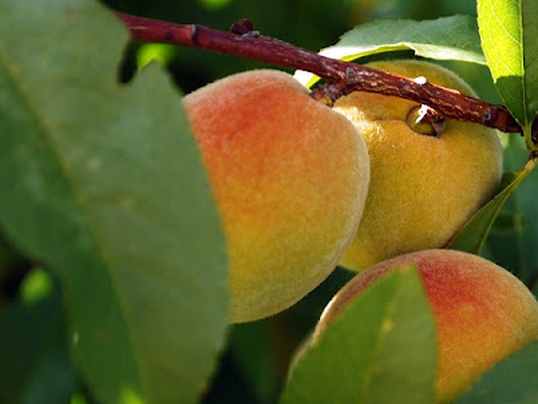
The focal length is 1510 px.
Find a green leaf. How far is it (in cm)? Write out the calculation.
Location: (408, 38)
Endpoints: (296, 72), (478, 35)
Size in pixels = √((478 - 296)² + (72 - 35)²) = 186 px
True size ≈ 5.5 cm
Distance = focal length × true size / size in pixels = 1510 × 5.5 / 186 = 44.7 cm
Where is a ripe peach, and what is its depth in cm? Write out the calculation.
Location: (277, 185)
Endpoints: (261, 70), (296, 300)
Size in pixels = √((296 - 261)² + (300 - 70)²) = 233 px
True size ≈ 6.0 cm
Distance = focal length × true size / size in pixels = 1510 × 6.0 / 233 = 38.9 cm
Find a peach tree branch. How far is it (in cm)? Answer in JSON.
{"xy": [327, 70], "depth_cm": 41.5}
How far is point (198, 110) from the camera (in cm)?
39.5
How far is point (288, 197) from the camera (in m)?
0.386
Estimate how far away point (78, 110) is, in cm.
32.6
